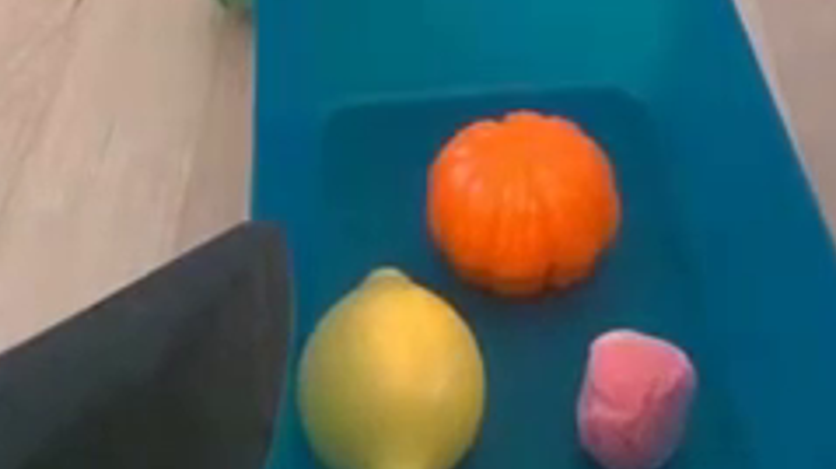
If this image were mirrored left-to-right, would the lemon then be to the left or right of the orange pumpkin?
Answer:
Right.
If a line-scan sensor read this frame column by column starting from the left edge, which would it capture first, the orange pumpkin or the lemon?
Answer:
The lemon.
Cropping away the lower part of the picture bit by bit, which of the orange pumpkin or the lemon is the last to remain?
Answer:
The orange pumpkin.
